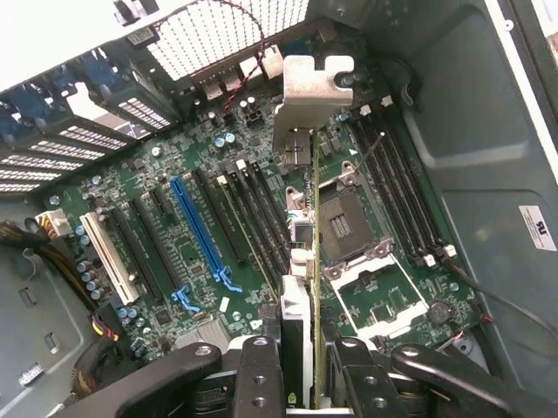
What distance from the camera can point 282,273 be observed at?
0.309 meters

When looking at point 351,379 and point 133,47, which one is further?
point 133,47

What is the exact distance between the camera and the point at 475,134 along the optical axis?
23.0 centimetres

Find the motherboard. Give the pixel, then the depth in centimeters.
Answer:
(174, 235), 30.8 centimeters

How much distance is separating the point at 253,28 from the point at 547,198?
0.215 meters

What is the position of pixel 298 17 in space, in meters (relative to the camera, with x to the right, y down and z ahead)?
(0.015, -0.147, 0.256)

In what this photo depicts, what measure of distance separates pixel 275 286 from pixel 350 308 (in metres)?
0.073

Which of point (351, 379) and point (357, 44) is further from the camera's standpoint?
point (357, 44)

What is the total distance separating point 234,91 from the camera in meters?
0.267

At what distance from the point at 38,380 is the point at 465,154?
33.8cm

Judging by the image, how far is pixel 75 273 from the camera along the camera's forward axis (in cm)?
30.0

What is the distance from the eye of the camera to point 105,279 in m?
0.308

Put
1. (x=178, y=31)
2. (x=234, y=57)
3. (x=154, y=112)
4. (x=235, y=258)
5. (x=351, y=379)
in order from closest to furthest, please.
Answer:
(x=351, y=379), (x=178, y=31), (x=154, y=112), (x=234, y=57), (x=235, y=258)

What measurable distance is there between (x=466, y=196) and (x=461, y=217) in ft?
0.089

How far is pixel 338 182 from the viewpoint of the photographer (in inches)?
12.12

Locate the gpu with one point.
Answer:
[302,260]

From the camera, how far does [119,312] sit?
12.02 inches

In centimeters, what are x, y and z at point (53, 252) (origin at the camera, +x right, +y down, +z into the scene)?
(-18.6, 3.2, 28.2)

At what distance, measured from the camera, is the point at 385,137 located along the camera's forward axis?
1.006ft
